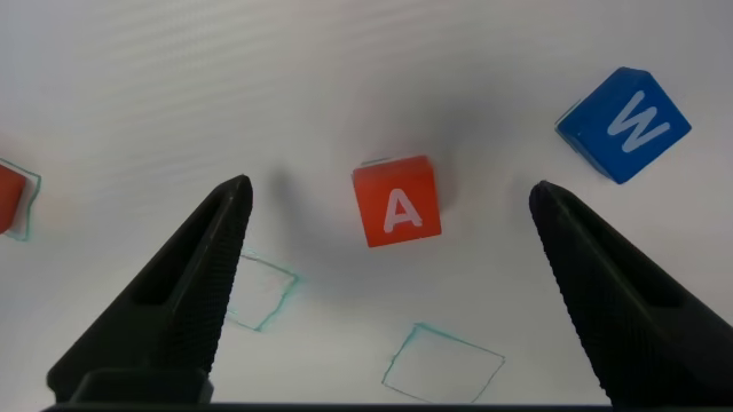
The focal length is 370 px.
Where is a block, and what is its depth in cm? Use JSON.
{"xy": [624, 125], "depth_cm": 12.6}
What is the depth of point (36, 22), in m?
0.122
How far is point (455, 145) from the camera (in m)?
0.144
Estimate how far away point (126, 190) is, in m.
0.149
